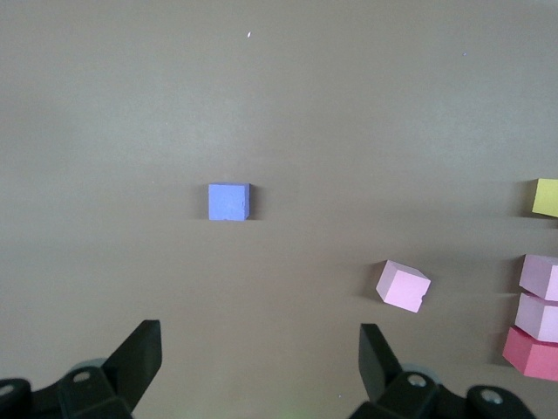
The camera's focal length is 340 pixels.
Q1. Which side edge of the image is the purple block at (229, 198) not nearer to than the pale pink block at (402, 287), left or right?
A1. right

Q2. If I poke the pale pink block at (402, 287) on its right side, will it slide toward the centre of the photo?
A2. yes

Q3. Which way should the wrist shift in the image, right or left, to go from hovering above the yellow block at (545, 204) to hovering above the purple block at (229, 198)?
A3. left

Q4. Which of the yellow block at (545, 204) or the pale pink block at (402, 287) survives longer if the picture is cropped upward from its bottom?
A4. the yellow block

